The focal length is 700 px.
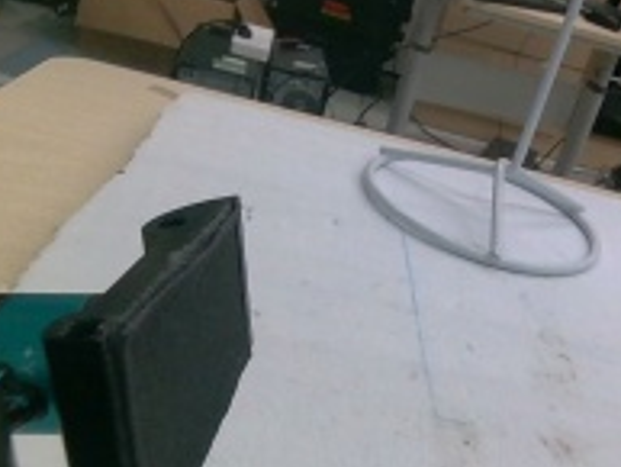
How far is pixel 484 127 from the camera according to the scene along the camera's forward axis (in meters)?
2.730

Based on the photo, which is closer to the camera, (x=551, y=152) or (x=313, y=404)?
(x=313, y=404)

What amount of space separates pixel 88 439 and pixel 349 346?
0.612 feet

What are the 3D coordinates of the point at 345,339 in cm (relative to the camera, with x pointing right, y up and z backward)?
(1.4, -3.8, -25.5)

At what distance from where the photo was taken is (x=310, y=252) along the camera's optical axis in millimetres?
307

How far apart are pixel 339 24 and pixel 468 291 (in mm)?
2614

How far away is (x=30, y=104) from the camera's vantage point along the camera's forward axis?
0.429m

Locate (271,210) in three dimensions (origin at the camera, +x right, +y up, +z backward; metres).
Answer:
(-0.017, 0.011, -0.335)

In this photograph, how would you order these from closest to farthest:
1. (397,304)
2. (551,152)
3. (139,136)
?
1. (397,304)
2. (139,136)
3. (551,152)

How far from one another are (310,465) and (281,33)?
2.793 m

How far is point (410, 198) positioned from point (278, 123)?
10.6 cm

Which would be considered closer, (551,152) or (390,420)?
(390,420)

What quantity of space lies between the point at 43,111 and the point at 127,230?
169 millimetres

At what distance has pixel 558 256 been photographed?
0.356m

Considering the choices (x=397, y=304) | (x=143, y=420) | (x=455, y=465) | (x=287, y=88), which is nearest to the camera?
(x=143, y=420)

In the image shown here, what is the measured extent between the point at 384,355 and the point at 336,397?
0.103ft

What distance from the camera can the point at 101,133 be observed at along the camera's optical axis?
41.4 centimetres

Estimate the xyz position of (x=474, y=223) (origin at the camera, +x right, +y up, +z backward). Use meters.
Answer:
(0.089, 0.005, -0.370)

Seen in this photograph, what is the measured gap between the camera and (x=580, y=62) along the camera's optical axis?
2160 mm

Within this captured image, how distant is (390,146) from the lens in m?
0.452

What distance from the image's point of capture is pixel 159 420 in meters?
0.075

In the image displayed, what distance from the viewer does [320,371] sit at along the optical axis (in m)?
0.237

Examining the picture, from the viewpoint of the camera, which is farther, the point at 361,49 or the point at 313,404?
the point at 361,49
